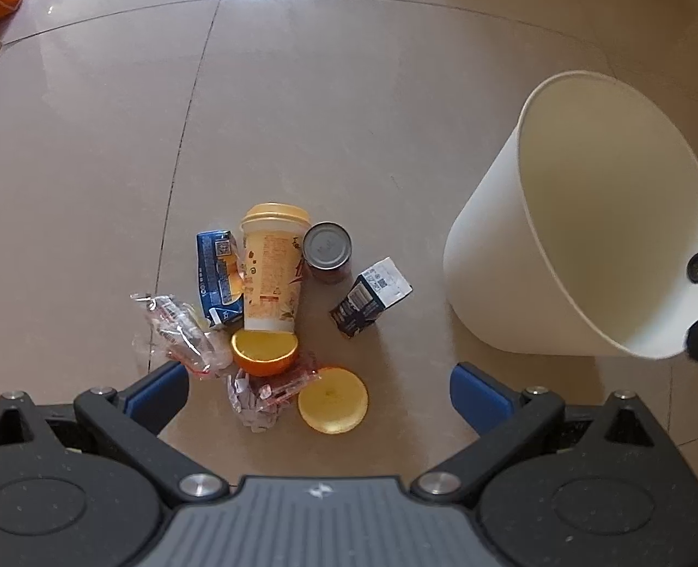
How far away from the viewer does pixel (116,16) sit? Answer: Roughly 493 millimeters
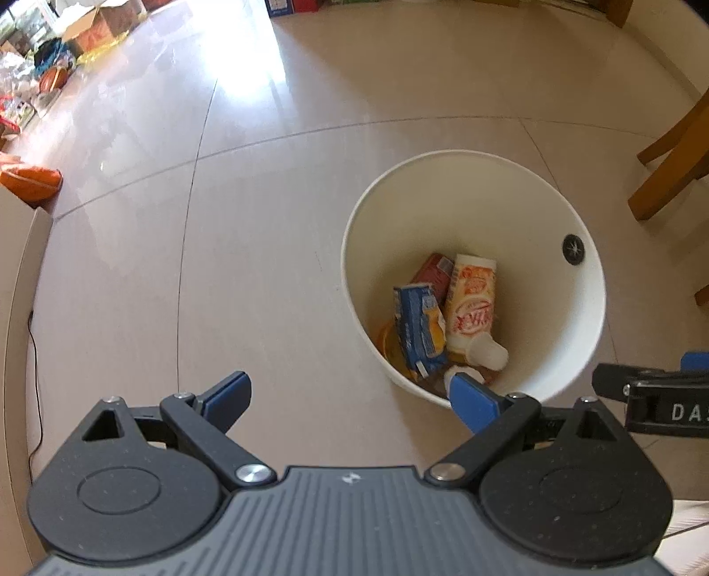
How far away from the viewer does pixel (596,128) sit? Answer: Roughly 656 millimeters
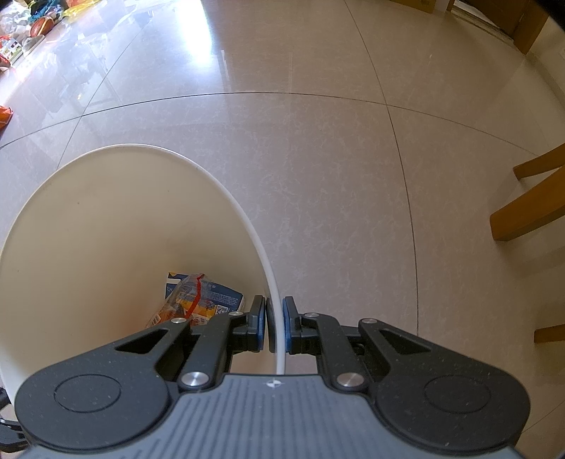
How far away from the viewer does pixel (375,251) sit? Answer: Roughly 382 millimeters
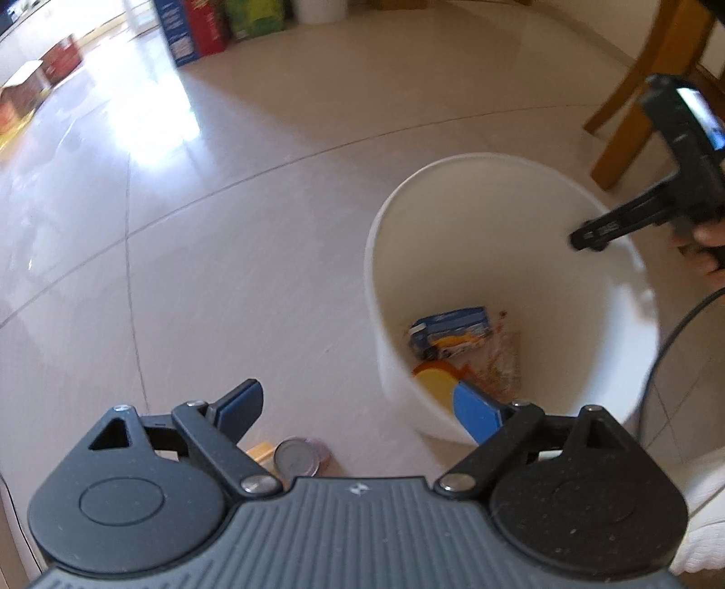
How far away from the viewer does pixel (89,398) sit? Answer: Roughly 420 millimeters
